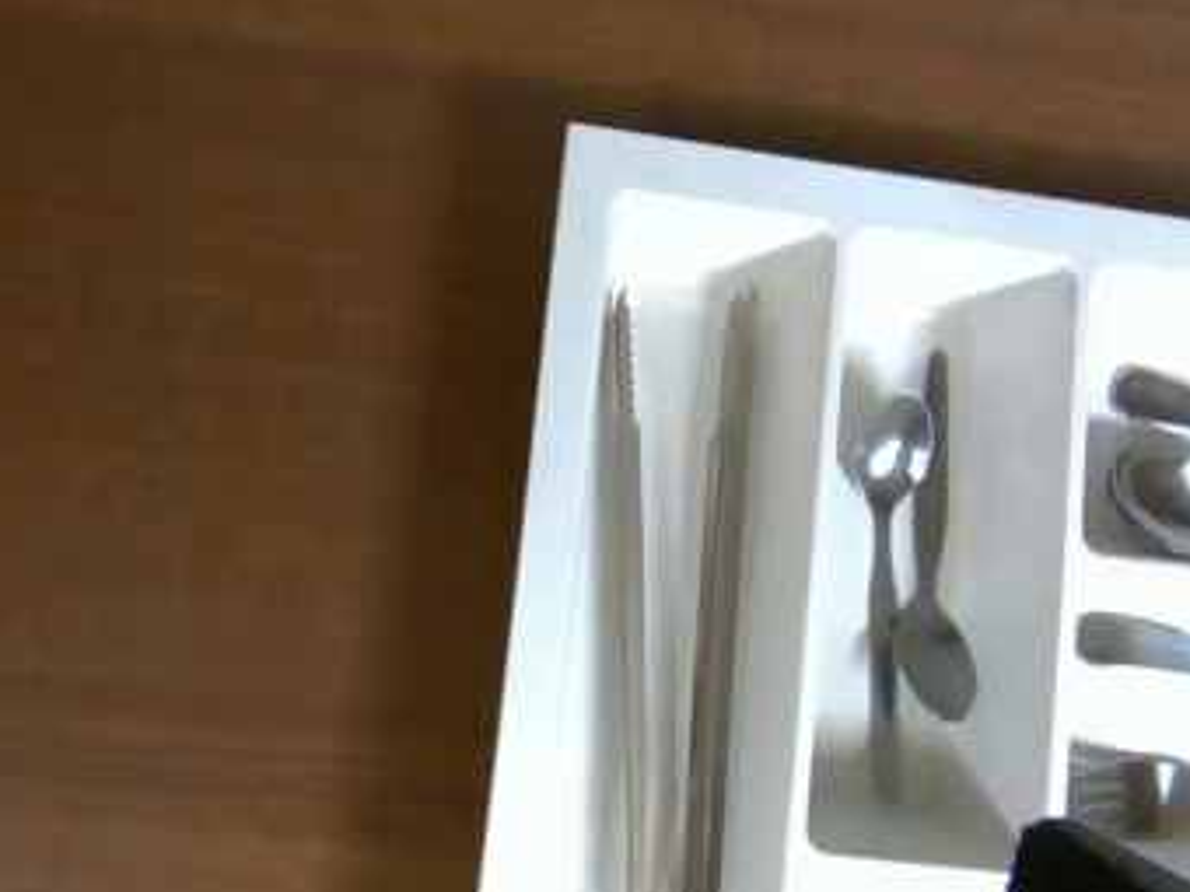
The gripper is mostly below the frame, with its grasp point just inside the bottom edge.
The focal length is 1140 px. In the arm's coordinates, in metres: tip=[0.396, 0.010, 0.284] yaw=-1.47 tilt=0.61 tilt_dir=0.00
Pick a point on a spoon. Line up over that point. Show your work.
Spoon: pixel (897, 442)
Going straight down, the gripper lands at: (408, 712)
Offset right in the image ≈ 0.171 m
Offset up in the image ≈ 0.096 m
Image right, in the arm's axes = (cos(yaw), sin(yaw)) = (cos(-1.47), sin(-1.47)) = (0.101, -0.995)
Image up, in the arm's axes = (-sin(yaw), cos(yaw)) = (0.995, 0.101)
Move = offset right × image right + offset up × image up = 0.171 × (0.101, -0.995) + 0.096 × (0.995, 0.101) = (0.113, -0.160) m
Goal = tip + move = (0.396, 0.010) + (0.113, -0.160) = (0.509, -0.150) m
Length of the move = √(0.113² + (-0.160)²) = 0.196 m
Already lined up (within 0.02 m)? 0.196 ≥ 0.02, so no
